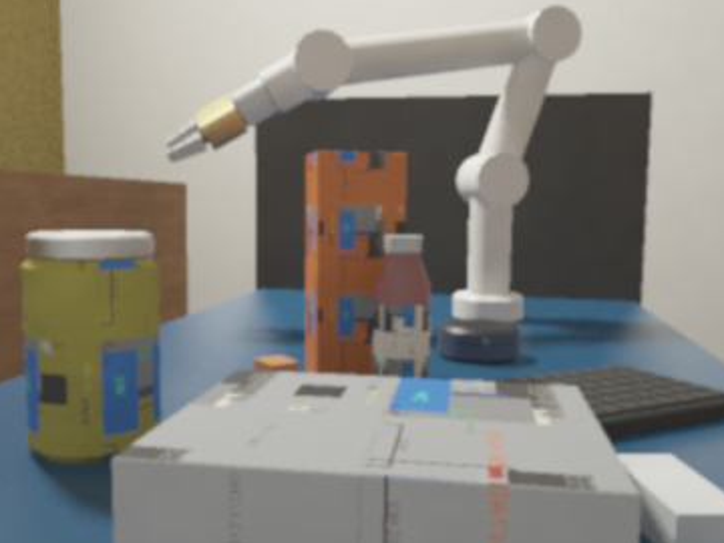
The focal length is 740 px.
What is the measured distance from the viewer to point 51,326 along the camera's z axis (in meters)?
0.44

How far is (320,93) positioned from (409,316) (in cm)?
44.0

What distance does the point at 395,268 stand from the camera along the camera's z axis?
592mm

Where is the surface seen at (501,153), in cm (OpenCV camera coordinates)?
(18.7, -15.7, 99.5)

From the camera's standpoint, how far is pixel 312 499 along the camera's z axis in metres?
0.28

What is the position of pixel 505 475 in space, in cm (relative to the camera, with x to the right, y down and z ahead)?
(5.3, 7.6, 27.5)

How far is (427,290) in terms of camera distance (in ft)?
1.96

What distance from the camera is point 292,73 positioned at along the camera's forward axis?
3.002ft

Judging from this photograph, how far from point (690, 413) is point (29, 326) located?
1.510 feet

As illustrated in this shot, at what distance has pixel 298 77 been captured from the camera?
2.970 feet

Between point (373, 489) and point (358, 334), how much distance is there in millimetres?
377

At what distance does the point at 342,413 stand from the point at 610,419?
244mm

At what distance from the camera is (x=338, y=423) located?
0.34m

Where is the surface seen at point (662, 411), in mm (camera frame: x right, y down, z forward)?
(217, 101, 536)

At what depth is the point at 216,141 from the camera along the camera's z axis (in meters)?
0.91

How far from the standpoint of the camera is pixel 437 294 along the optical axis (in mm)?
1328
